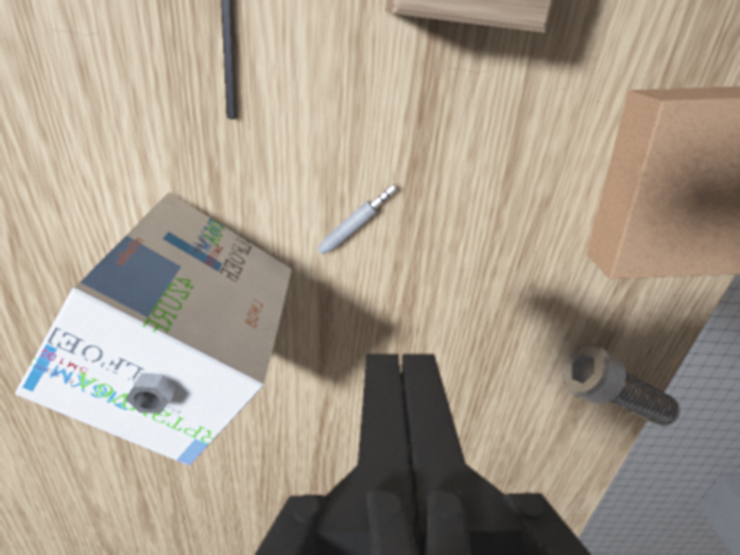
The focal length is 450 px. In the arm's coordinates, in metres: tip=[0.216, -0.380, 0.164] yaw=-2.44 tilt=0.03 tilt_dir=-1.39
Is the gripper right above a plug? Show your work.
Plug: at (354, 221)
Going straight down, the gripper lands at: (380, 213)
Error right in the picture ~ -0.012 m
Error up in the picture ~ -0.002 m
Picture right, in the arm's axes = (cos(yaw), sin(yaw)) = (cos(-2.44), sin(-2.44)) = (-0.764, -0.645)
Picture up, in the arm's axes = (-sin(yaw), cos(yaw)) = (0.645, -0.764)
Move = error right * picture right + error up * picture up = -0.012 * (-0.764, -0.645) + (-0.002) * (0.645, -0.764) = (0.008, 0.009) m
Goal = tip + move = (0.216, -0.380) + (0.008, 0.009) = (0.224, -0.371) m
Length of the move = sqrt(0.008**2 + 0.009**2) = 0.012 m
Lined up (within 0.02 m)? 0.012 < 0.02, so yes
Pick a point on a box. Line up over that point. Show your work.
Box: at (169, 325)
Going straight down, the gripper lands at: (380, 213)
Error right in the picture ~ -0.074 m
Error up in the picture ~ -0.007 m
Picture right, in the arm's axes = (cos(yaw), sin(yaw)) = (cos(-2.44), sin(-2.44)) = (-0.764, -0.645)
Picture up, in the arm's axes = (-sin(yaw), cos(yaw)) = (0.645, -0.764)
Move = error right * picture right + error up * picture up = -0.074 * (-0.764, -0.645) + (-0.007) * (0.645, -0.764) = (0.052, 0.053) m
Goal = tip + move = (0.216, -0.380) + (0.052, 0.053) = (0.268, -0.327) m
Length of the move = sqrt(0.052**2 + 0.053**2) = 0.074 m
Lined up to begin with (within 0.02 m)? 0.074 >= 0.02, so no
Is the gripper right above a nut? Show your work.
Nut: at (148, 399)
Going straight down, the gripper lands at: (380, 213)
Error right in the picture ~ -0.084 m
Error up in the picture ~ -0.033 m
Picture right, in the arm's axes = (cos(yaw), sin(yaw)) = (cos(-2.44), sin(-2.44)) = (-0.764, -0.645)
Picture up, in the arm's axes = (-sin(yaw), cos(yaw)) = (0.645, -0.764)
Move = error right * picture right + error up * picture up = -0.084 * (-0.764, -0.645) + (-0.033) * (0.645, -0.764) = (0.043, 0.079) m
Goal = tip + move = (0.216, -0.380) + (0.043, 0.079) = (0.259, -0.301) m
Length of the move = sqrt(0.043**2 + 0.079**2) = 0.090 m
Lined up (within 0.02 m)? 0.090 >= 0.02, so no
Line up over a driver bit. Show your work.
Driver bit: at (229, 58)
Going straight down, the gripper lands at: (380, 213)
Error right in the picture ~ -0.060 m
Error up in the picture ~ 0.067 m
Picture right, in the arm's axes = (cos(yaw), sin(yaw)) = (cos(-2.44), sin(-2.44)) = (-0.764, -0.645)
Picture up, in the arm's axes = (-sin(yaw), cos(yaw)) = (0.645, -0.764)
Move = error right * picture right + error up * picture up = -0.060 * (-0.764, -0.645) + 0.067 * (0.645, -0.764) = (0.089, -0.012) m
Goal = tip + move = (0.216, -0.380) + (0.089, -0.012) = (0.305, -0.392) m
Length of the move = sqrt(0.089**2 + (-0.012)**2) = 0.090 m
Lined up to begin with (within 0.02 m)? 0.090 >= 0.02, so no
